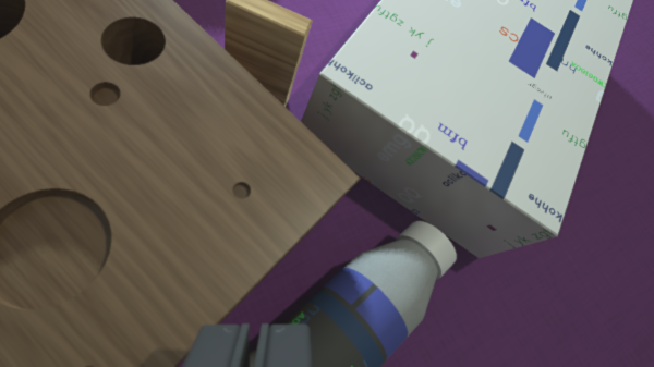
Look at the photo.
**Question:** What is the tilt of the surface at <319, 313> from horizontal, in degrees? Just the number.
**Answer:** 47

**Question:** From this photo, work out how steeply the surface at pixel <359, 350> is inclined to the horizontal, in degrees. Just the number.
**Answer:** 14

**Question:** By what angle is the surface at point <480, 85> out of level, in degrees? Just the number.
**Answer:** 0

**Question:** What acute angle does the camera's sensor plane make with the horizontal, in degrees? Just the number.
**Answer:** 25

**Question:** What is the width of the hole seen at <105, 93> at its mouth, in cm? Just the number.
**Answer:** 1

